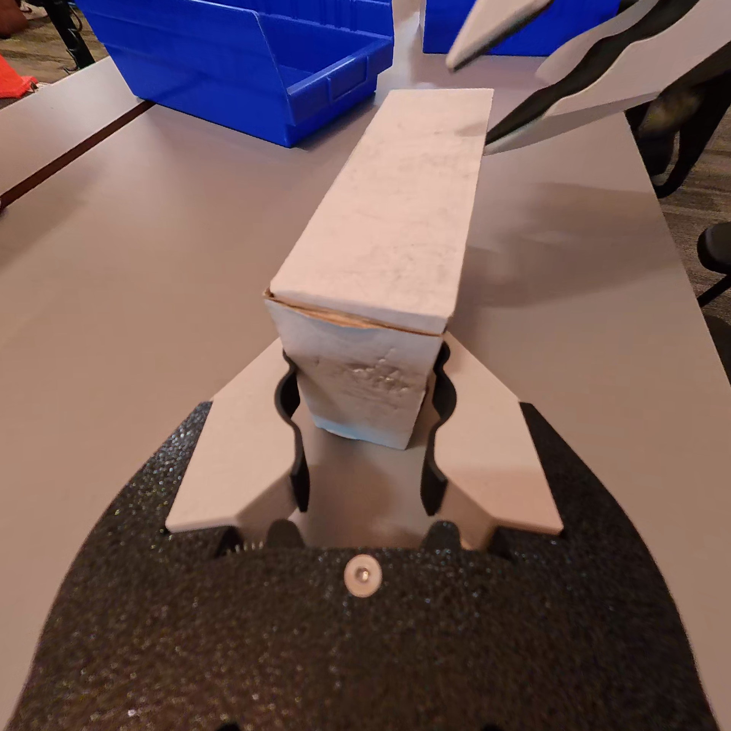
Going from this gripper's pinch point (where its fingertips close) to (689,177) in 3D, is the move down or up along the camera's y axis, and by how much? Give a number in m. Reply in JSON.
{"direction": "up", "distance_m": 0.964}

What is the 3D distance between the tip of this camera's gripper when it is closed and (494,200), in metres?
0.230

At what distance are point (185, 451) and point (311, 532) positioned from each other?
94mm

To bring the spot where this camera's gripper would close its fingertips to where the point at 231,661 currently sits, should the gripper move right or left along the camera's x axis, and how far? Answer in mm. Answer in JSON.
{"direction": "left", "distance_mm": 18}

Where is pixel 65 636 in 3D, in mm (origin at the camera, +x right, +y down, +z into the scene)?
(-45, 41, 46)

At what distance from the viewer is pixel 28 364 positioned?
195 millimetres

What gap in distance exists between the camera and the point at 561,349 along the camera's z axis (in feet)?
0.661

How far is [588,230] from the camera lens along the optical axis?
265 mm

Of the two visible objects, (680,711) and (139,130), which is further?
(139,130)

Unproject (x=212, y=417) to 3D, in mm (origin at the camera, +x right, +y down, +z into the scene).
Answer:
(-43, 15, 86)

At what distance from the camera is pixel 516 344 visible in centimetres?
20.4

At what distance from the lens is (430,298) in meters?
0.079

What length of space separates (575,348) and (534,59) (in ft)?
1.918

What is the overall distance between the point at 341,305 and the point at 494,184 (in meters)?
0.303

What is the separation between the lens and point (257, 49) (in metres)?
0.266

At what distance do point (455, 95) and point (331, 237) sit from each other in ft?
0.381

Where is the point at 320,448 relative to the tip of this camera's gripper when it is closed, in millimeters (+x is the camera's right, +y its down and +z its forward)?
(-25, 60, 15)

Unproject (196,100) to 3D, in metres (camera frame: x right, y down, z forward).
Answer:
(-0.195, -0.305, 0.354)

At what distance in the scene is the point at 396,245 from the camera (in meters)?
0.091

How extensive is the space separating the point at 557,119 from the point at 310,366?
0.129 metres

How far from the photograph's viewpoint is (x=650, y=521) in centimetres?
14.9

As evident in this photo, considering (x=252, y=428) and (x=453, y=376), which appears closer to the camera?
(x=252, y=428)

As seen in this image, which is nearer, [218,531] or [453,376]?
[218,531]

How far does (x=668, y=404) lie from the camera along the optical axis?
0.592 ft

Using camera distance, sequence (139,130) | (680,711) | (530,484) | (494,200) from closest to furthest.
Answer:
(680,711) → (530,484) → (494,200) → (139,130)

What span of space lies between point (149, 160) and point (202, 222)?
0.446 feet

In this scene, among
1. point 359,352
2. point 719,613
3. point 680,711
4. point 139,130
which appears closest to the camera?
point 680,711
